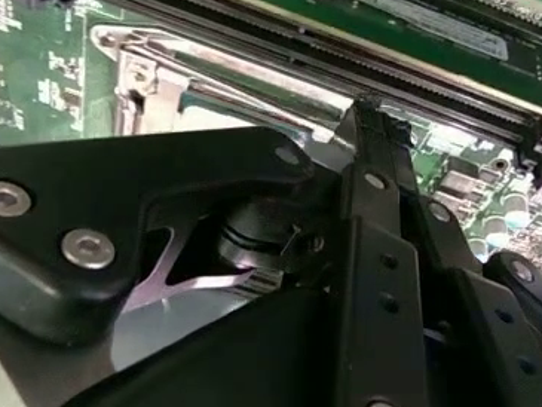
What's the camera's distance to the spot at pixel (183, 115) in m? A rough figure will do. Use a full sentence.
The distance from the camera to the spot at pixel (183, 115) is 0.18 metres.
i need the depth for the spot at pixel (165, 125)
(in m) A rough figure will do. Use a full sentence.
Seen from the camera, the spot at pixel (165, 125) lies at a depth of 0.19 metres.
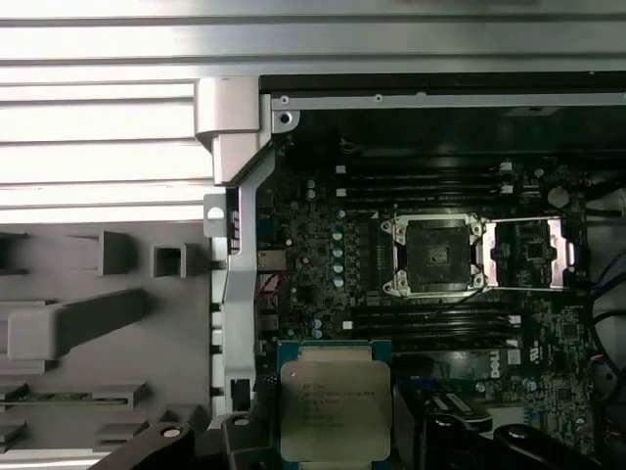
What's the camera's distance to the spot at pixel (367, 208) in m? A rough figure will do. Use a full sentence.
The distance from the camera to the spot at pixel (367, 208) is 0.35 metres.
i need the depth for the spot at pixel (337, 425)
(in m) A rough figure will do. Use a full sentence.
Seen from the camera, the spot at pixel (337, 425) lies at a depth of 0.15 metres.
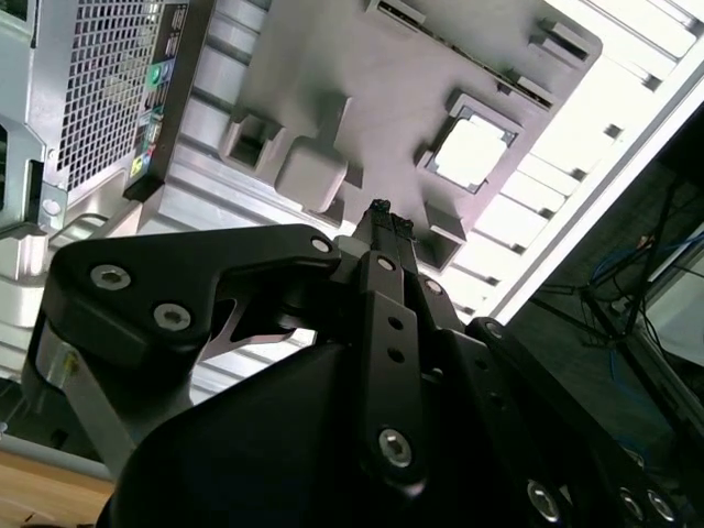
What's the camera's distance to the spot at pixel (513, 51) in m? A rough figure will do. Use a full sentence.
The distance from the camera to the spot at pixel (513, 51) is 0.30 metres.
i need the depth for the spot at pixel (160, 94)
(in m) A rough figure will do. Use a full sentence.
Seen from the camera, the spot at pixel (160, 94) lies at a depth of 0.31 metres.
